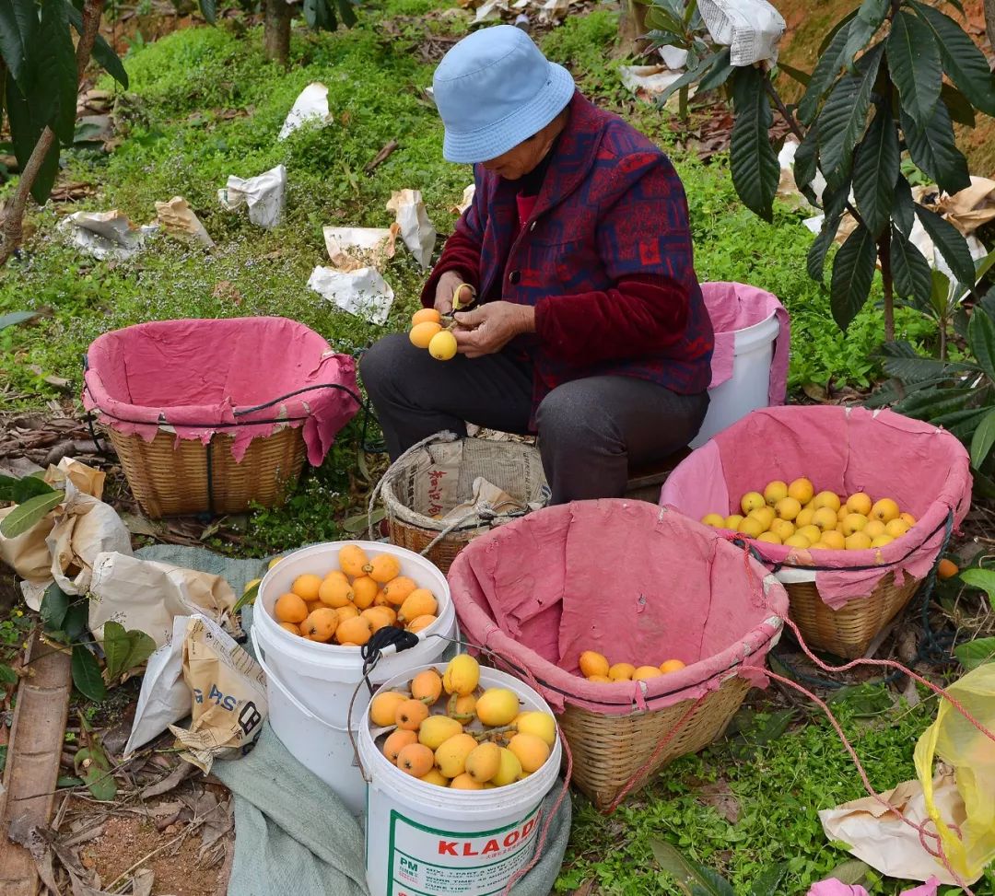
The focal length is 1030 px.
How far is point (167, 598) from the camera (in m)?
2.484
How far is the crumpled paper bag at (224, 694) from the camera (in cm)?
224.8
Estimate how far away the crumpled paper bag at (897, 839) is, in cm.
201.8
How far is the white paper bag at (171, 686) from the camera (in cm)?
231.2
